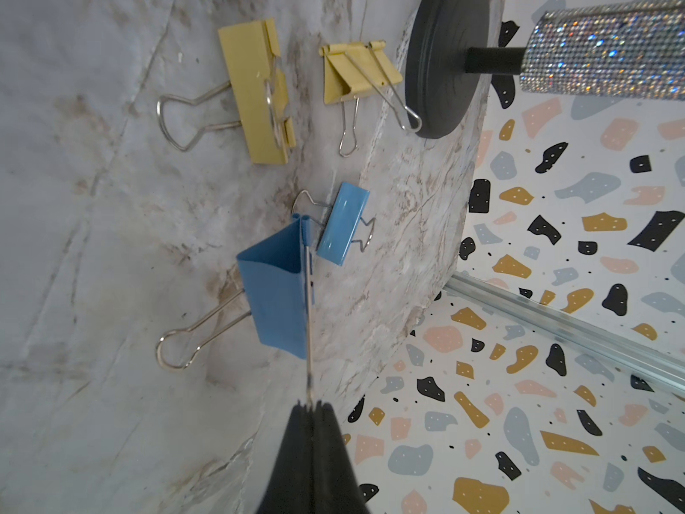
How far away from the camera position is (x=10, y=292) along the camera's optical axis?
0.085 m

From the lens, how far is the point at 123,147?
9.7 centimetres

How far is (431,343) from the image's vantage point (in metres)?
0.523

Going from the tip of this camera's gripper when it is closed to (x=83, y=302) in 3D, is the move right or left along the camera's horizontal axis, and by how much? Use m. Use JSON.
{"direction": "left", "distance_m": 0.091}

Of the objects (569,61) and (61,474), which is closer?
(61,474)

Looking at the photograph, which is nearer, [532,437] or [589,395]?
[532,437]

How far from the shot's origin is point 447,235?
0.430 m

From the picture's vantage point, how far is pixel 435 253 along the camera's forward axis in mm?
414

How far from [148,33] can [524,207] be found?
49.3 cm

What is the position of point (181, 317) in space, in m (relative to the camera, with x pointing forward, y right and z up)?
(0.138, -0.081, -0.028)

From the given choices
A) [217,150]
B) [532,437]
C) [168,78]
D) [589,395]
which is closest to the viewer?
[168,78]

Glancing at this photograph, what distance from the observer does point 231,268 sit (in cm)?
15.2

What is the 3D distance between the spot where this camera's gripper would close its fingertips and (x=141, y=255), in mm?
93

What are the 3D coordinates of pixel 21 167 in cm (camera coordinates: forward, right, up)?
(7.8, -9.8, 2.6)

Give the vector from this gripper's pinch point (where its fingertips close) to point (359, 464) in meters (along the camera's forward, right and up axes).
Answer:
(0.306, 0.030, -0.215)

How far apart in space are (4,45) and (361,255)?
22.5 centimetres

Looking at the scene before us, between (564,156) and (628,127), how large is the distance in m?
0.059

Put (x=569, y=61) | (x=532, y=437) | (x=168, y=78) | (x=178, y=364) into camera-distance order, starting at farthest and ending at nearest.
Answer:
(x=532, y=437) → (x=569, y=61) → (x=178, y=364) → (x=168, y=78)

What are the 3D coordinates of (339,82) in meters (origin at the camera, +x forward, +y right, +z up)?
(0.160, -0.003, 0.091)

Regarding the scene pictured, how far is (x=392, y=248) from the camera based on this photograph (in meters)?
0.304

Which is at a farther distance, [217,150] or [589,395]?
[589,395]

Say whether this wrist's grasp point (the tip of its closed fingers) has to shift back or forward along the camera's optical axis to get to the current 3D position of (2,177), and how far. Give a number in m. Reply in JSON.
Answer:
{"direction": "back", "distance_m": 0.020}

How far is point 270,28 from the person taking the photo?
11.9cm

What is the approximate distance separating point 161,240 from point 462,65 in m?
0.247

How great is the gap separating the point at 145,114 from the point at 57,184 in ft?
0.120

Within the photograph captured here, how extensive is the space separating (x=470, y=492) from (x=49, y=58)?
0.509 m

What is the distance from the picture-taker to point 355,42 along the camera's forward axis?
16.5 cm
